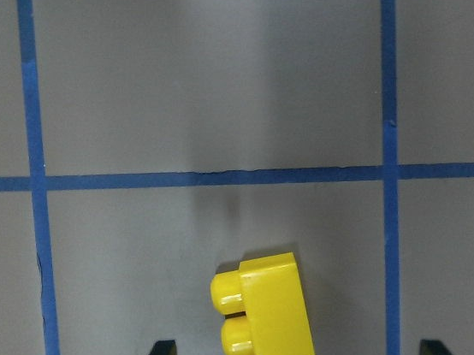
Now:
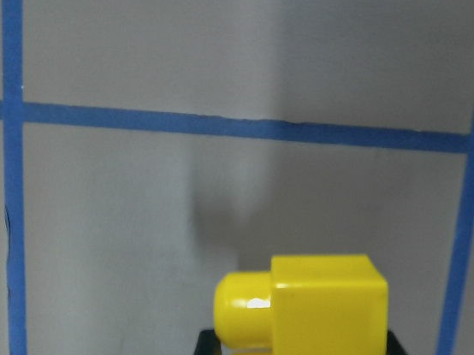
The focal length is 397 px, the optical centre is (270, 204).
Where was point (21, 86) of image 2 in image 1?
[43, 165]
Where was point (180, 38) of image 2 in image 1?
[159, 118]
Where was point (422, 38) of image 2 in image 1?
[337, 99]
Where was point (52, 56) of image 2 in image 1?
[65, 139]
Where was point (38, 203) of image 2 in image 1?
[63, 250]
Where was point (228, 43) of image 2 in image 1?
[195, 117]
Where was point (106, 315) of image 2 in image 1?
[121, 331]
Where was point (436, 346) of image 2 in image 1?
[380, 328]
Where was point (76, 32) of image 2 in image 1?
[82, 121]
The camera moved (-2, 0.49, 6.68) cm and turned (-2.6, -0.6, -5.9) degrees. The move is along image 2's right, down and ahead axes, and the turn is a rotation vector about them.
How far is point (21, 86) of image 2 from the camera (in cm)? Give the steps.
Match in image 1: (43, 165)
Lens distortion: small
Corrected for the turn = (43, 165) rotated by (2.6, 0.6, 5.9) degrees = (53, 124)
Parallax in y = 124 - 86 = 38 px
Pixels from centre = 124 - 204 = -80 px
Depth = (focal length · move down - pixels from centre · move ahead) / parallax = (397 · 0.49 - (-80) · 6.68) / 38 = (194.53 - (-534.4)) / 38 = 728.93 / 38 = 19.2 cm
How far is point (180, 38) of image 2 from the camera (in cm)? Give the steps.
Match in image 1: (159, 118)
Lens distortion: small
Corrected for the turn = (159, 118) rotated by (2.6, 0.6, 5.9) degrees = (173, 88)
Parallax in y = 88 - 38 = 50 px
Pixels from centre = 88 - 204 = -116 px
Depth = (focal length · move down - pixels from centre · move ahead) / parallax = (397 · 0.49 - (-116) · 6.68) / 50 = (194.53 - (-774.88)) / 50 = 969.41 / 50 = 19.4 cm
